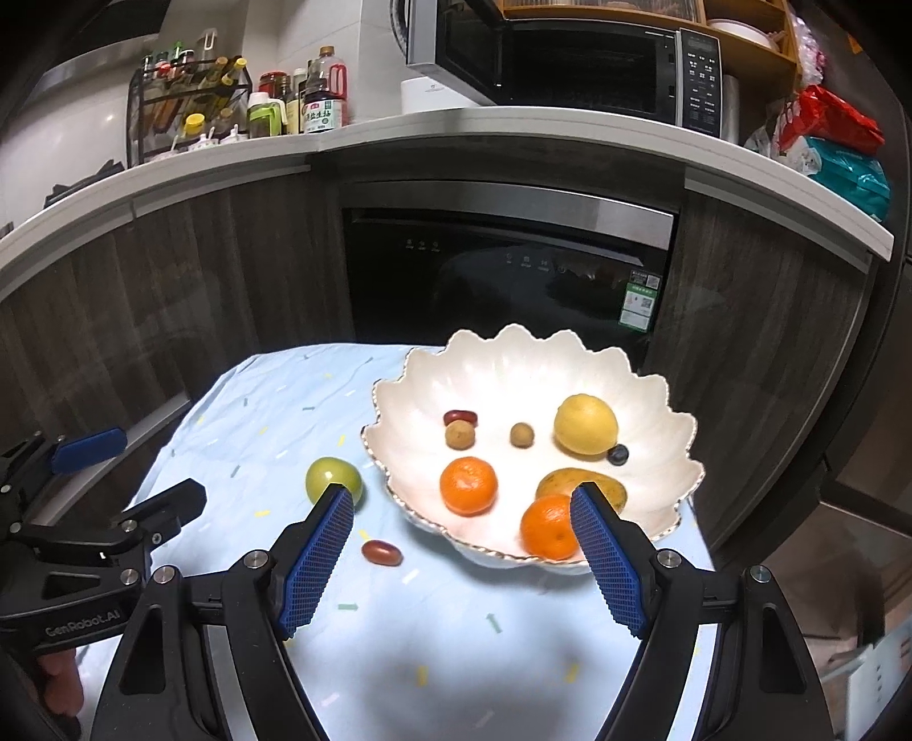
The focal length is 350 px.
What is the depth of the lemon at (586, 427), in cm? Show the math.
Physical span ≈ 5.5 cm
Edge pixels: (586, 394), (586, 455)
Span in the image = 455 - 394 = 61 px
Depth = focal length × physical span / span in the image = 350 × 5.5 / 61 = 31.6 cm
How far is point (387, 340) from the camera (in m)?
0.744
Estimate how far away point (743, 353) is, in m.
0.382
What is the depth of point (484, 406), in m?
0.375
